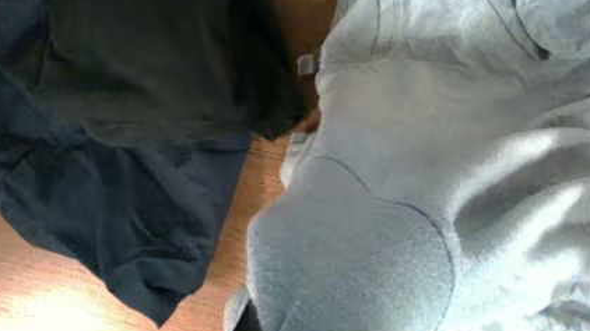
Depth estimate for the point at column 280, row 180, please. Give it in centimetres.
That's 38.8 centimetres.
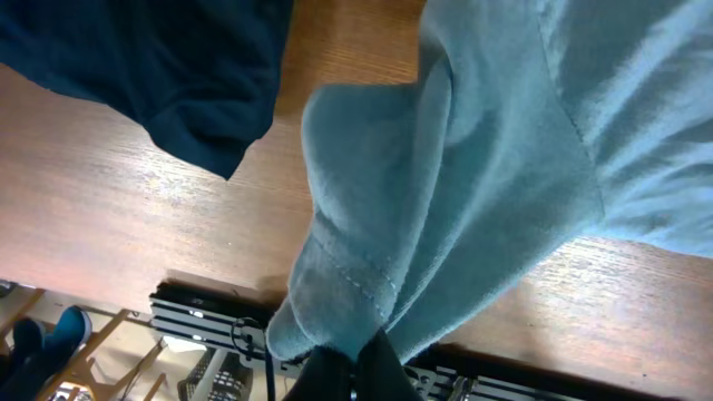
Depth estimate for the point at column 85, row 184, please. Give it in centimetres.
That's 32.6 centimetres.
